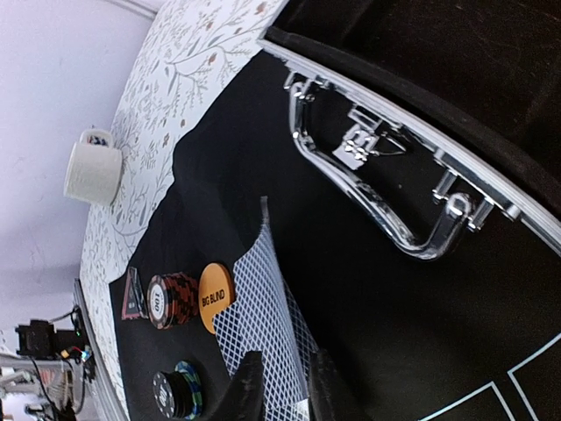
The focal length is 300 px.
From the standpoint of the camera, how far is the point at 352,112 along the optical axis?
0.11 meters

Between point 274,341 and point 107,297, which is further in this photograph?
point 107,297

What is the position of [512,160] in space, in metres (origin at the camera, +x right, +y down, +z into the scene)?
(0.061, -0.013, 0.062)

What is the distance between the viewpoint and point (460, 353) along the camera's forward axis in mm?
89

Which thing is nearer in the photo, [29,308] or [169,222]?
[169,222]

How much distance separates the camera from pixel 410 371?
101 millimetres

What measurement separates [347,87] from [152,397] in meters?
0.32

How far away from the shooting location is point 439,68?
107mm

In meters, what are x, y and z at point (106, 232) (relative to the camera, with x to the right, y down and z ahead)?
(-0.299, 0.041, 0.448)

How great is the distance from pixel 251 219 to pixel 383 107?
10.8 centimetres

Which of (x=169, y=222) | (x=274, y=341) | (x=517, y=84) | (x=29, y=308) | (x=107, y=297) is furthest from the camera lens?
(x=29, y=308)

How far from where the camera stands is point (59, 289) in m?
0.65

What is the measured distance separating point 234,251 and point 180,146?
10.7 cm

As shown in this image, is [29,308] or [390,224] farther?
[29,308]

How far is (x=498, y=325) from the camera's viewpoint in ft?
0.27

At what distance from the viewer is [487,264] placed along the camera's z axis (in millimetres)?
89

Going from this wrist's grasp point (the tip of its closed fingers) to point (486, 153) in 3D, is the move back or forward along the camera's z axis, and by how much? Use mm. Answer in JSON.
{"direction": "back", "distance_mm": 23}

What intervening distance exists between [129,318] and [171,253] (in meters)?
0.13

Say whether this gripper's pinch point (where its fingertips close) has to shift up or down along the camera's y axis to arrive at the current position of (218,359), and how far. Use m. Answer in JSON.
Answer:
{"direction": "down", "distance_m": 0.051}

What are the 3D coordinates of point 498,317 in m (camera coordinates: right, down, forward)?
(0.077, 0.039, 0.083)

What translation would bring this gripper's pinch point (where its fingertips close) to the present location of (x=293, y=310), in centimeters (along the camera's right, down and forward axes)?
(0.4, -0.4, 4.4)

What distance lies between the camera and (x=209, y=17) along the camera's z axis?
12.48 inches

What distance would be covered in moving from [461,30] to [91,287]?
651 millimetres

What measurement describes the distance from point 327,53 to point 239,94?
107 millimetres

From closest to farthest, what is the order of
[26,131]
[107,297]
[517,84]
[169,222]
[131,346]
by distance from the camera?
1. [517,84]
2. [169,222]
3. [131,346]
4. [107,297]
5. [26,131]

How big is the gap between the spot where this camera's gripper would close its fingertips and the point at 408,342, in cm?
5.1

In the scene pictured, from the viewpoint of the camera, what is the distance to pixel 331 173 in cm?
13.9
